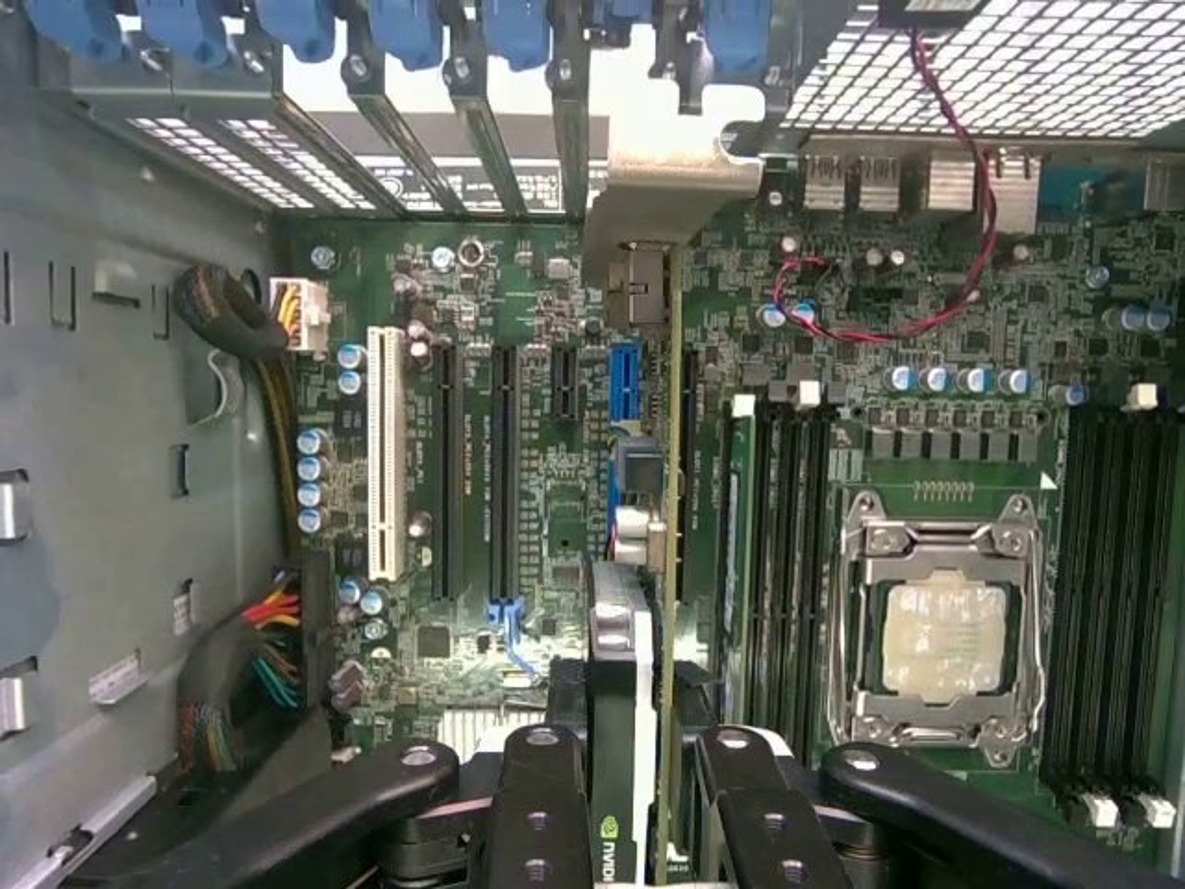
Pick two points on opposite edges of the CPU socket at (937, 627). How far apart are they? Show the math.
Physical size ≈ 8.3 cm
Edge pixels: (934, 745), (940, 521)
Size in pixels = √((940 − 934)² + (745 − 521)²) = 224 px
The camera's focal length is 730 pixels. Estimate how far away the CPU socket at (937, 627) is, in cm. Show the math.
Depth = focal length × physical size ÷ size in pixels = 730 × 8.3 ÷ 224 = 27.0 cm
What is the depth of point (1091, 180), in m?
0.242
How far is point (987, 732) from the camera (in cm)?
26.3
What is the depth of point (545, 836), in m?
0.080
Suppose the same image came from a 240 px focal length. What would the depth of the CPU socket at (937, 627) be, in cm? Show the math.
Depth = focal length × physical size ÷ size in pixels = 240 × 8.3 ÷ 224 = 8.9 cm
